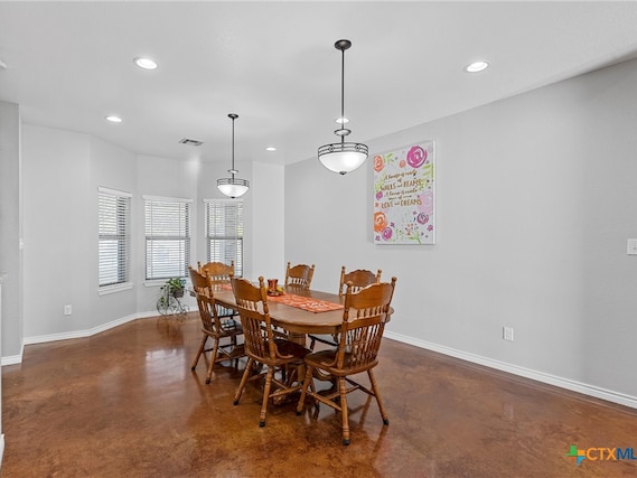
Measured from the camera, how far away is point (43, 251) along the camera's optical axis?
168 inches

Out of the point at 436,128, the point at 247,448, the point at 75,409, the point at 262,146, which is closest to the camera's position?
the point at 247,448

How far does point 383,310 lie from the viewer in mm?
2426

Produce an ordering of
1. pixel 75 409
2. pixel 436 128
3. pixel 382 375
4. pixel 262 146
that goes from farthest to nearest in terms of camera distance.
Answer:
1. pixel 262 146
2. pixel 436 128
3. pixel 382 375
4. pixel 75 409

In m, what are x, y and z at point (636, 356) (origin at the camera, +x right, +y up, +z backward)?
(2.40, -0.89, -2.81)

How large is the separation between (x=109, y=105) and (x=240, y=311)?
2.67m

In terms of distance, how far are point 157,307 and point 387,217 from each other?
4.05 m

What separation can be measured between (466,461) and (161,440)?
1.86 metres

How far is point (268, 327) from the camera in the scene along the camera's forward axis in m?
2.37

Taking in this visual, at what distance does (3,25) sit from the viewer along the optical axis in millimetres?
2182

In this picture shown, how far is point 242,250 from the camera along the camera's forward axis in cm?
616

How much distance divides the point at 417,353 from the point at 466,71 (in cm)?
288

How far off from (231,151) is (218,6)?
3539mm

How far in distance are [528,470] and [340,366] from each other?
3.81 ft

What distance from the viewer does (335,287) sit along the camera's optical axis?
5.45m

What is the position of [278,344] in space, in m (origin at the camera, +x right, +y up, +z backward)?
(-0.33, -0.84, -2.84)

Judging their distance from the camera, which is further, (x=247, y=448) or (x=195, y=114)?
(x=195, y=114)

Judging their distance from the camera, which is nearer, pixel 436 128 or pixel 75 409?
pixel 75 409

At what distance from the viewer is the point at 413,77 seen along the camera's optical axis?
3.03m

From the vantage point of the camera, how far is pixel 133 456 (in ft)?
6.79

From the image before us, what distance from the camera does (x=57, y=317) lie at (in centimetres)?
437

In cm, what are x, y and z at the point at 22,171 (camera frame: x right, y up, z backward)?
(-352, 80, -410)

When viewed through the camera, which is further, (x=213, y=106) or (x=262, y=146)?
(x=262, y=146)
